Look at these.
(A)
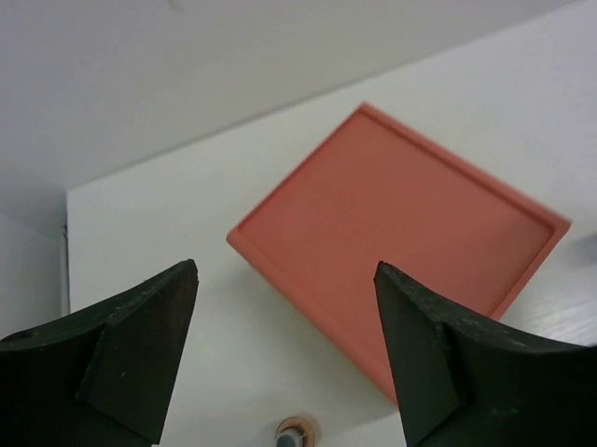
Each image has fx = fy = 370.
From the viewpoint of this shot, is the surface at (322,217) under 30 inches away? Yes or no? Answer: Yes
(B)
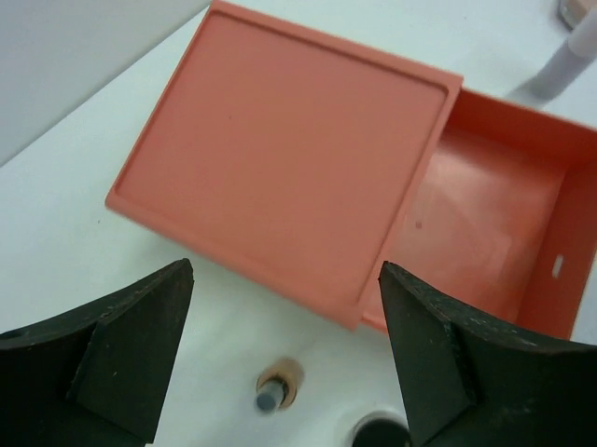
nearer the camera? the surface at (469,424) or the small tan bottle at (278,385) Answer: The surface at (469,424)
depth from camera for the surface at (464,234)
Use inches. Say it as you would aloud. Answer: Thirteen inches
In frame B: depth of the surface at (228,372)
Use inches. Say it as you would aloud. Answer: Fifteen inches
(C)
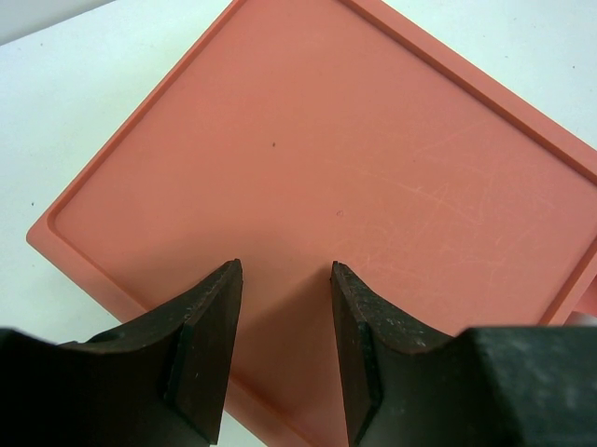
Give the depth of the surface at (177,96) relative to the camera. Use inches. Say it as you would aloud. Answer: Six inches
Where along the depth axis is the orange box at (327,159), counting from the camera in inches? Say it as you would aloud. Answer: Six inches
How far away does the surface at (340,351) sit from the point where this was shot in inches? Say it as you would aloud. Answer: Five inches
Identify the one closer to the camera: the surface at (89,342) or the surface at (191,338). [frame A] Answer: The surface at (89,342)
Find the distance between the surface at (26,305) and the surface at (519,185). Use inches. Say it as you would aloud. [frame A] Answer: Twenty-six inches
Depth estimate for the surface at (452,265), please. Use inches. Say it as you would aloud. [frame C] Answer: Six inches
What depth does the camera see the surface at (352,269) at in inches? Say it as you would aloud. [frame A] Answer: Eleven inches
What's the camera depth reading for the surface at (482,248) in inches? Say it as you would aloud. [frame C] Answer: Six inches
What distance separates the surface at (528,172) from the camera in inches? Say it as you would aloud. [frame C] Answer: Six inches
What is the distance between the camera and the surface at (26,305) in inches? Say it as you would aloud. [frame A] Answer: Twenty inches
